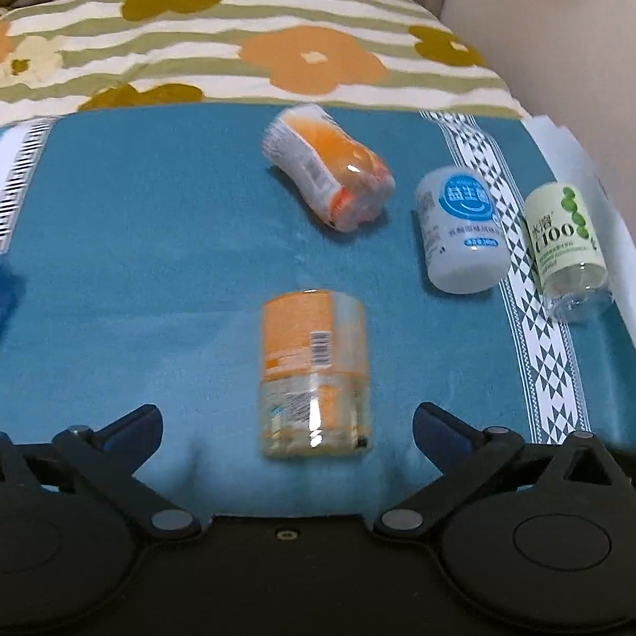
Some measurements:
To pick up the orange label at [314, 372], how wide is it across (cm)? About 5 cm.
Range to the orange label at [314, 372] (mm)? Estimated at 178 mm.
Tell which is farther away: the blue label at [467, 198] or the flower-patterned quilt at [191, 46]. The flower-patterned quilt, it's more distant.
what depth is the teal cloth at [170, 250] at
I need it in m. Close to 0.26 m.
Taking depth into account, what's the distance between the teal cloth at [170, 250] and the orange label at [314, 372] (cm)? Best guess: 14 cm.
